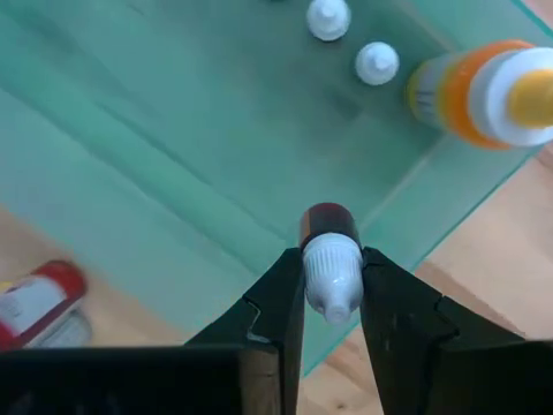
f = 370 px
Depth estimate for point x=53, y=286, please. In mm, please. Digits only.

231

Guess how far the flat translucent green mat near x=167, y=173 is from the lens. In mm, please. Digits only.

223

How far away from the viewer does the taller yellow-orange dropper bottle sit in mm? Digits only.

99

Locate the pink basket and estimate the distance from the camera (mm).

No pink basket in view.

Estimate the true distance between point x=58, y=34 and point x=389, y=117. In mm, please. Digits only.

184

